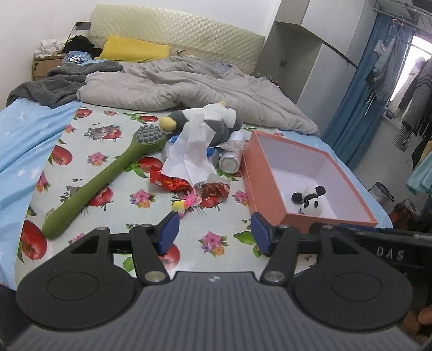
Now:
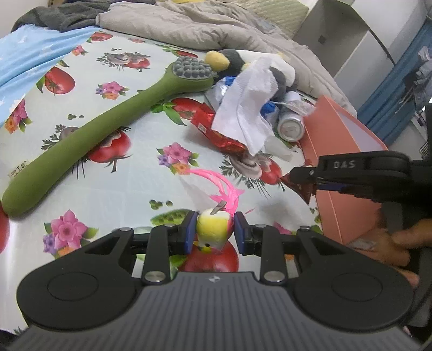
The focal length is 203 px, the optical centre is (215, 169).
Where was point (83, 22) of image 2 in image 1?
[67, 98]
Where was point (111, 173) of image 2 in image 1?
[103, 211]
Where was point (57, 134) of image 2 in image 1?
[68, 191]
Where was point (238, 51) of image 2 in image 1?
[183, 112]
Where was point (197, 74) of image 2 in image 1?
[153, 139]
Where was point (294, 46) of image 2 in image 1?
[250, 81]
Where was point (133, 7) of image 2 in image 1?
[104, 80]
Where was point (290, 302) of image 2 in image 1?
on the gripper
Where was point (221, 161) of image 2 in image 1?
[171, 196]
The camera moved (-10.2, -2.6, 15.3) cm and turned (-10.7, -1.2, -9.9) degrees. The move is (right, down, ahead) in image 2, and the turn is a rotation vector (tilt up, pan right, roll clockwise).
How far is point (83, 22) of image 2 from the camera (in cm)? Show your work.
Match in image 1: (67, 98)
Lens distortion: too large to triangulate
Depth by eye ~ 41.8 cm
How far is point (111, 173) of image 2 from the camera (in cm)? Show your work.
Match in image 1: (103, 211)
Lens distortion: too large to triangulate
Depth by eye ~ 21.3 cm
